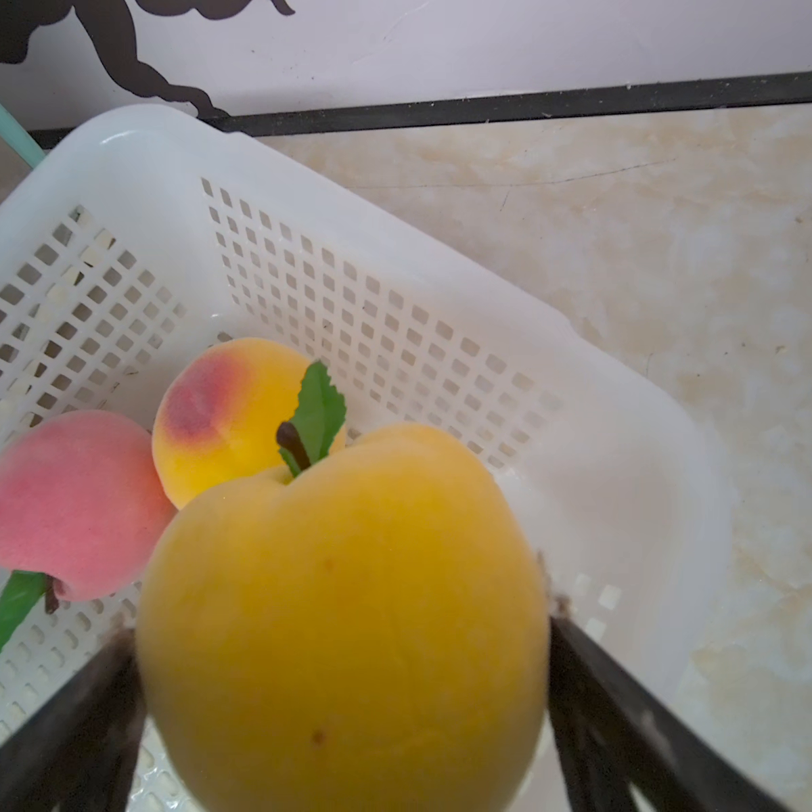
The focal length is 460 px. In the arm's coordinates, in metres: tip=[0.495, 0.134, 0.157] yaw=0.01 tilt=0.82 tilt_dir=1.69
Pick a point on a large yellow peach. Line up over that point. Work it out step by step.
Large yellow peach: pixel (342, 561)
Spot straight below the gripper: (346, 651)
Error right in the picture ≈ 0.002 m
Error up in the picture ≈ 0.016 m
Picture right, in the arm's axes = (cos(yaw), sin(yaw)) = (cos(0.01), sin(0.01)) = (1.000, 0.010)
Picture up, in the arm's axes = (-sin(yaw), cos(yaw)) = (-0.010, 1.000)
Move = error right * picture right + error up * picture up = 0.002 * (1.000, 0.010) + 0.016 * (-0.010, 1.000) = (0.002, 0.016) m
Goal = tip + move = (0.495, 0.134) + (0.002, 0.016) = (0.497, 0.150) m
Distance to move = sqrt(0.002^2 + 0.016^2) = 0.016 m
Lined up before moving (within 0.02 m)? 0.016 < 0.02, so yes
